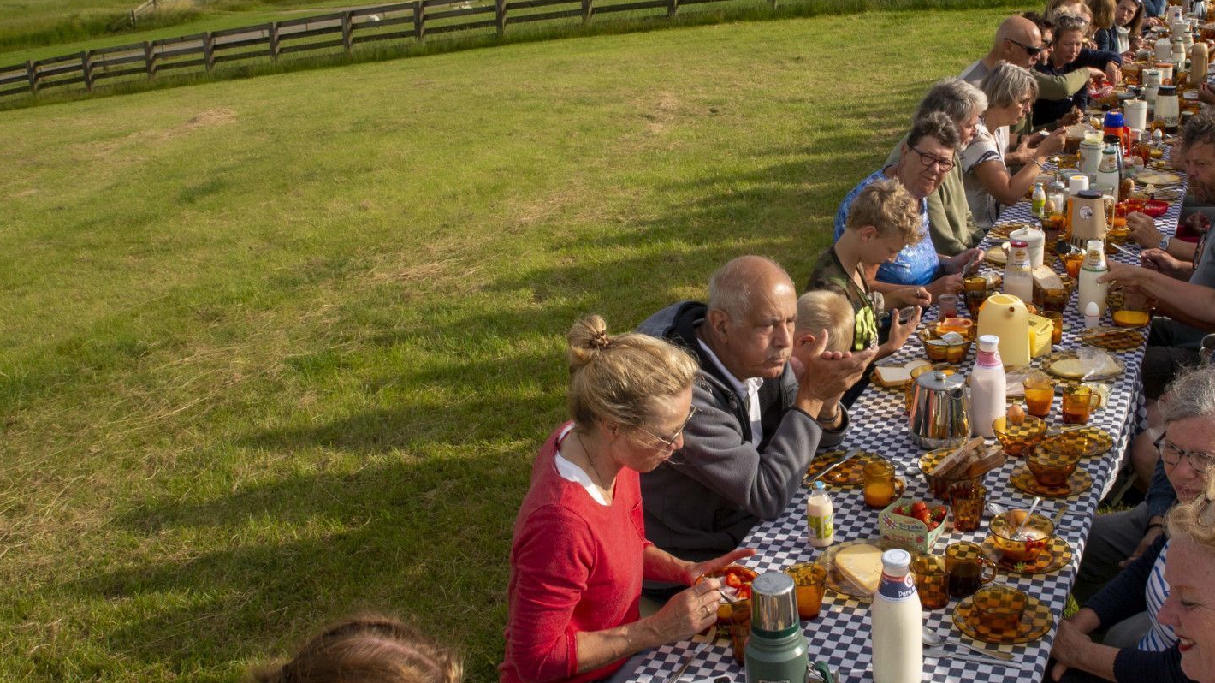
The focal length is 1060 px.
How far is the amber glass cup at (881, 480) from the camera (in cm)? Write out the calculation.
Edge pixels: (879, 456), (879, 510)
Real size ≈ 16.8 cm
Apparent size = 510 − 456 = 54 px
Depth = focal length × real size ÷ apparent size = 1060 × 16.8 ÷ 54 = 329.8 cm
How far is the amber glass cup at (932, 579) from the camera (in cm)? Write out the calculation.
Edge pixels: (925, 554), (933, 609)
Real size ≈ 15.1 cm
Apparent size = √((933 − 925)² + (609 − 554)²) = 56 px
Depth = focal length × real size ÷ apparent size = 1060 × 15.1 ÷ 56 = 285.8 cm
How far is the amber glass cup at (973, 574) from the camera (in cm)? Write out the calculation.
Edge pixels: (962, 541), (962, 598)
Real size ≈ 15.7 cm
Apparent size = 598 − 541 = 57 px
Depth = focal length × real size ÷ apparent size = 1060 × 15.7 ÷ 57 = 292.0 cm
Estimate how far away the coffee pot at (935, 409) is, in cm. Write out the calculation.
Edge pixels: (938, 370), (938, 448)
Real size ≈ 27.3 cm
Apparent size = 448 − 370 = 78 px
Depth = focal length × real size ÷ apparent size = 1060 × 27.3 ÷ 78 = 371.0 cm
